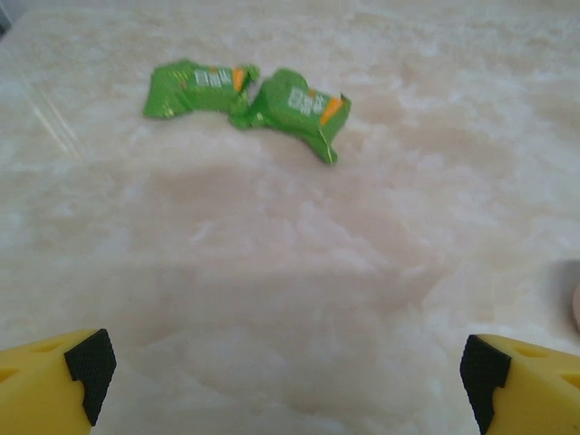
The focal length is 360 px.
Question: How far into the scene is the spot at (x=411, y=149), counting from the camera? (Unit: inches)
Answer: 9.5 in

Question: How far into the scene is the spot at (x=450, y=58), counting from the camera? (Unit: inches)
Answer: 12.0 in

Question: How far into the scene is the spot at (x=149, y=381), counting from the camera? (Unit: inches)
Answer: 6.3 in

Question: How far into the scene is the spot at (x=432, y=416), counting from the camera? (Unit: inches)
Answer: 5.8 in

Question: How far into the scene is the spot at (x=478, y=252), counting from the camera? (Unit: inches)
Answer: 7.6 in

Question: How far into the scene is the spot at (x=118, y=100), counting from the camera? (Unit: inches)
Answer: 11.2 in

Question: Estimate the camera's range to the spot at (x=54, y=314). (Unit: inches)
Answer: 7.0 in

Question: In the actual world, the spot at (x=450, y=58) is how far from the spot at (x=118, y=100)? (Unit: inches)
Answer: 11.1 in

